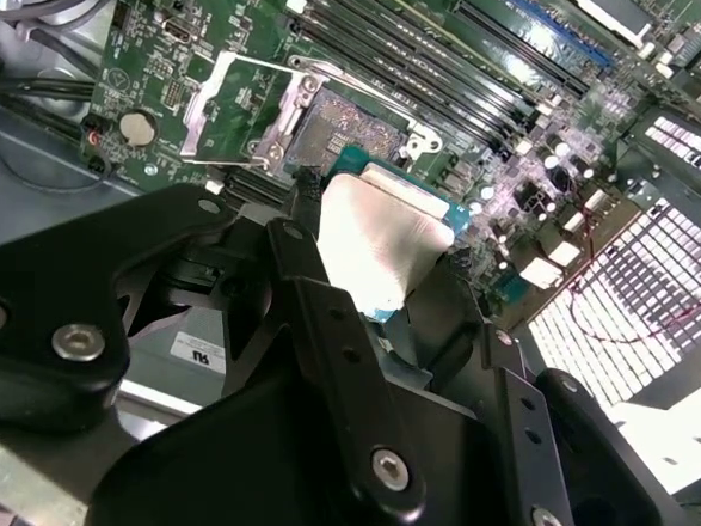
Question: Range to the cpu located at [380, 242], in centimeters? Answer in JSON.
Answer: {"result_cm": 14.8}

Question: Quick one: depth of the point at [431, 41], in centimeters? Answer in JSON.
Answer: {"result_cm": 25.5}

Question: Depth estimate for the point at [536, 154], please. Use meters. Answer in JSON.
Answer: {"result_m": 0.294}

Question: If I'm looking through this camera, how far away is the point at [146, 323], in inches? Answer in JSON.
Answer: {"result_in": 3.9}

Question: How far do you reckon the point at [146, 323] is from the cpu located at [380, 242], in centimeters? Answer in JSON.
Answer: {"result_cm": 7.5}

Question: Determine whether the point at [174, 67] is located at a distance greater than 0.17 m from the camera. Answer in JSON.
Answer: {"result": true}

